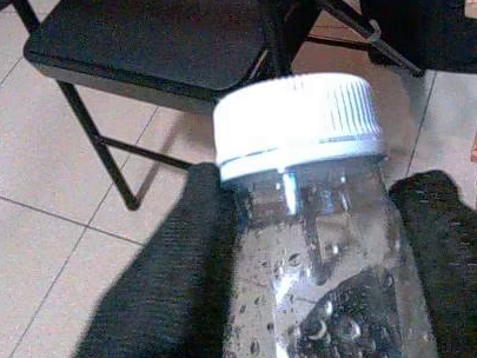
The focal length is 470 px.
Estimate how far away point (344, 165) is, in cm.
7.9
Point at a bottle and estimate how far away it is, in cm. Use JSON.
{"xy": [329, 347], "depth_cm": 7.6}
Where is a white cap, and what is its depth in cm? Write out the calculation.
Location: (279, 124)
Edge pixels: (215, 135), (373, 111)
Size in pixels = sqrt((373 - 215)^2 + (135 - 111)^2) = 160 px
True size: about 2.8 cm
Distance from the camera = focal length * true size / size in pixels = 470 * 2.8 / 160 = 8.2 cm
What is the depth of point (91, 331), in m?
0.062
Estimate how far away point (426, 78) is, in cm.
84.4
